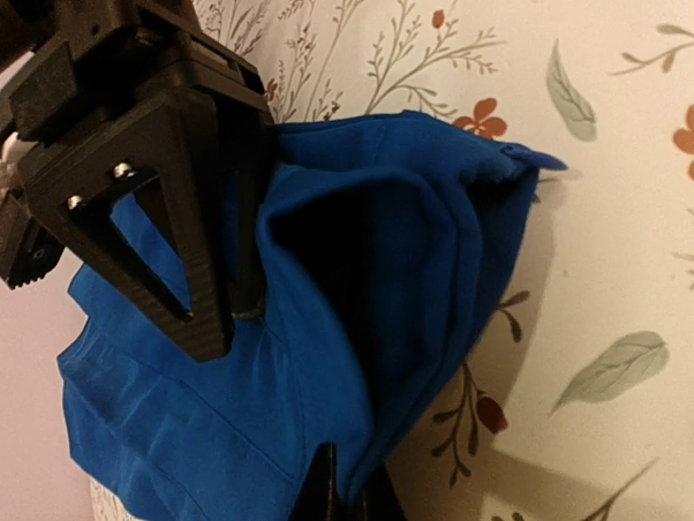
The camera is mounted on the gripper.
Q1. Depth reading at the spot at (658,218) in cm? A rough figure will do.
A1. Around 7 cm.

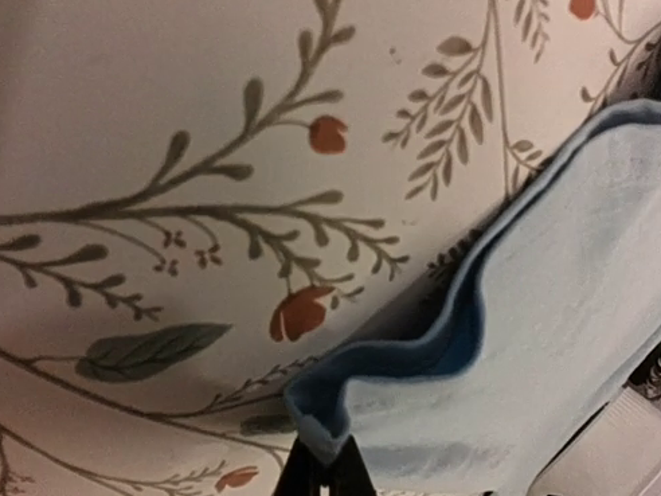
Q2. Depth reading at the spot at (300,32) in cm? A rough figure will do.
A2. Around 5 cm.

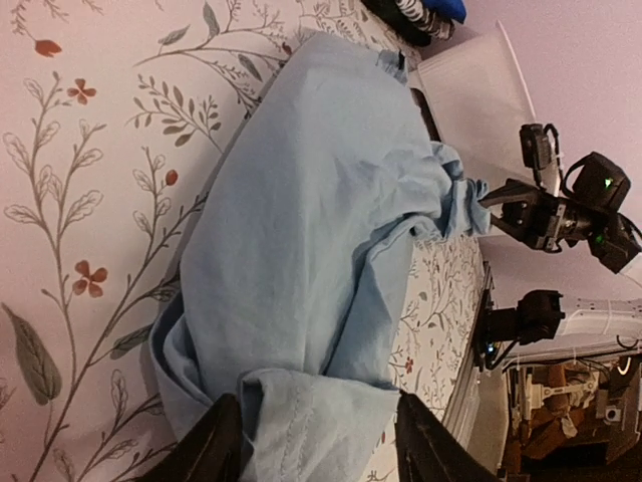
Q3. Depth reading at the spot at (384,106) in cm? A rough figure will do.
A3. Around 24 cm.

